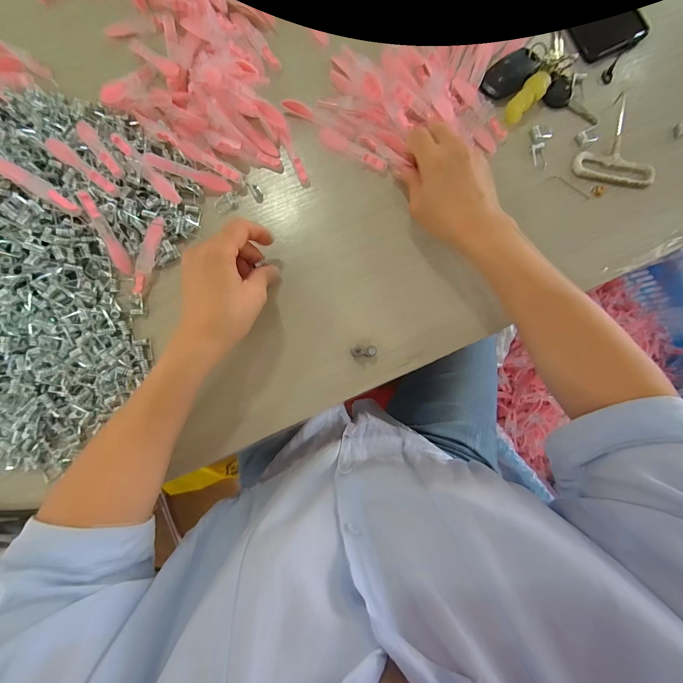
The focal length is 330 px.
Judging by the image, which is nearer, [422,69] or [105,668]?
[105,668]

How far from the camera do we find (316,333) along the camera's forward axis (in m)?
0.33

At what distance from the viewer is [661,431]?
22.3cm

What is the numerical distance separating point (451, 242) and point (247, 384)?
0.769 feet

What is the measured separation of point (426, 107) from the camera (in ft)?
1.08

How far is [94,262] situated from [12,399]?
0.471 ft

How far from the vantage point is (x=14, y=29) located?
0.34m

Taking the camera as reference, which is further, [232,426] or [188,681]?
[232,426]

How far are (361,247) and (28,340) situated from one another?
0.32m

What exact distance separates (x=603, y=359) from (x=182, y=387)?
32.1 cm

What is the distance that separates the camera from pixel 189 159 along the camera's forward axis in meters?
0.33

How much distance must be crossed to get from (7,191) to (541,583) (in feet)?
1.61

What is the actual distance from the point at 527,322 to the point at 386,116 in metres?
0.25

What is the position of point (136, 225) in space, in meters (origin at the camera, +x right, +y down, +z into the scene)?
(-0.201, -0.113, 0.321)

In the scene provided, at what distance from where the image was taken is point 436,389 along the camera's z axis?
520 mm

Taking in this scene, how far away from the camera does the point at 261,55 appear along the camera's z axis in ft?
1.12

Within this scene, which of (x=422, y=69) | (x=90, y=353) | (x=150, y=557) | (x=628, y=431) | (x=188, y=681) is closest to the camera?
(x=188, y=681)

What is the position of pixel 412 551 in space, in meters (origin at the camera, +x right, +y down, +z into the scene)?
(0.047, 0.140, 0.218)

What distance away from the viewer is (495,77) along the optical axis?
0.35 meters

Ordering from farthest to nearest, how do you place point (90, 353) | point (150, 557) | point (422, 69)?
point (422, 69), point (90, 353), point (150, 557)

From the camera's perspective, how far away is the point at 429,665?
167mm

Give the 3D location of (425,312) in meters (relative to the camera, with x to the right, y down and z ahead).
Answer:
(0.086, -0.030, 0.337)

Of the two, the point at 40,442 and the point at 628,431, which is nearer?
the point at 628,431
